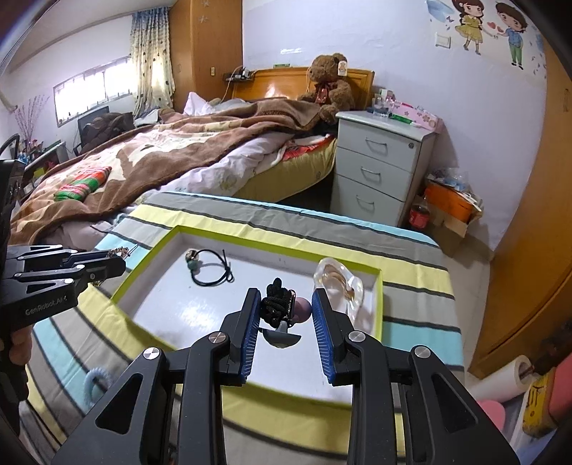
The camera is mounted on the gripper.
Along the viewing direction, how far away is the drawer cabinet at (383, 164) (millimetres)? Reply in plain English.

The z-distance from the camera to the drawer cabinet at (383, 164) is 826 mm.

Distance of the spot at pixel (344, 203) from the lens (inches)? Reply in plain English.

The spot at pixel (344, 203) has a depth from the camera of 42.5 in.

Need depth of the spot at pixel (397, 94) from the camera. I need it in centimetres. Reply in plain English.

From where the picture was taken, the spot at pixel (397, 94) is about 94.4 cm away.

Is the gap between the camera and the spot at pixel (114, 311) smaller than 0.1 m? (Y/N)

N

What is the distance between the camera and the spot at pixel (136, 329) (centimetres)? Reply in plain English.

From the lens, the spot at pixel (136, 329) is about 19.5 cm away.

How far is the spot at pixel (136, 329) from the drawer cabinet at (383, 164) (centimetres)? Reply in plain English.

The direct distance between the spot at pixel (136, 329) and the drawer cabinet at (383, 164) works out to 95.9 cm.

